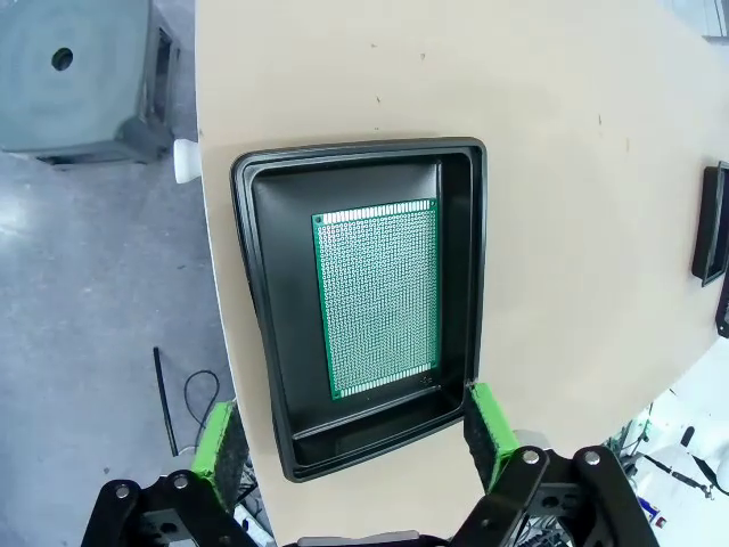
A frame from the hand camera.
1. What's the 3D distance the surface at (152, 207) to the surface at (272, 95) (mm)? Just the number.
881
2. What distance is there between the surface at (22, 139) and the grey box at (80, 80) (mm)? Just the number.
123
